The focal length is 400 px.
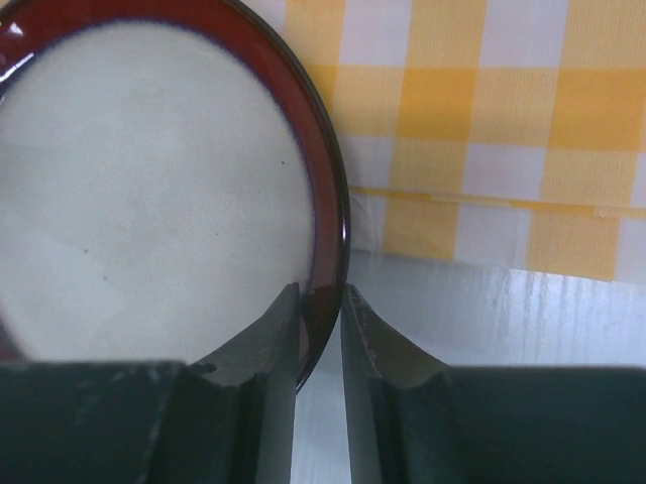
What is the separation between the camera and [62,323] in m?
0.183

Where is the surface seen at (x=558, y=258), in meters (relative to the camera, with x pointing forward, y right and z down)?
(0.131, 0.078, 0.006)

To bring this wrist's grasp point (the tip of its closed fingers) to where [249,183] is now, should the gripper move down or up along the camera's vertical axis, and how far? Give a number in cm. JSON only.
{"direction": "up", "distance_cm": 4.0}

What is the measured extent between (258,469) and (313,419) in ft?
0.325

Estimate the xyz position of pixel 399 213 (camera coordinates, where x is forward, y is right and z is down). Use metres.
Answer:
(0.146, 0.028, -0.010)

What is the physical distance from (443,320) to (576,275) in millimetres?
46

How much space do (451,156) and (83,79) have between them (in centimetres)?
15.5

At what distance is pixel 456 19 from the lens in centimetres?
13.9

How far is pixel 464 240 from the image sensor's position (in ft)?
0.457

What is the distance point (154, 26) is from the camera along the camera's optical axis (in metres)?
0.155

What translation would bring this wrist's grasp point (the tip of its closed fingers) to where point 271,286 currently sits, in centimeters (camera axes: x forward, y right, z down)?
(0.1, -1.8, 0.0)

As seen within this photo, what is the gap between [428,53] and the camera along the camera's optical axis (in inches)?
5.58

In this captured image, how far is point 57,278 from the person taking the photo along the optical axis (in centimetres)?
18.6

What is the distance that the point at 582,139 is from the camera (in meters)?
0.128

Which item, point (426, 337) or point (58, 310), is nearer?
point (426, 337)

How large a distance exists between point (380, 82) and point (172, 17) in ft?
0.273

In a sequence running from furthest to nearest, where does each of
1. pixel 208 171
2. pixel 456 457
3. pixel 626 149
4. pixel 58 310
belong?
pixel 58 310, pixel 208 171, pixel 626 149, pixel 456 457

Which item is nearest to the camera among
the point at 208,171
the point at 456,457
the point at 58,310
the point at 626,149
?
the point at 456,457

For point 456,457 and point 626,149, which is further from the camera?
point 626,149

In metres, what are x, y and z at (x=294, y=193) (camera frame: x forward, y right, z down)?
(0.144, -0.011, -0.018)

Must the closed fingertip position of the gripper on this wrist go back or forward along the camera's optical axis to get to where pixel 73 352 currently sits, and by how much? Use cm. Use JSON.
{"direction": "forward", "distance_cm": 3.2}

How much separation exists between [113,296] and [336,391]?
0.106 meters

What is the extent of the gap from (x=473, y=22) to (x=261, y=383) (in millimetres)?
138

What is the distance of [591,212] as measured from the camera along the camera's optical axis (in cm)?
12.7

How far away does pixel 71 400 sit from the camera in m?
0.032

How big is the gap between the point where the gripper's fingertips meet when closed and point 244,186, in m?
0.048

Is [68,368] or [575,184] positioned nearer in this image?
[68,368]
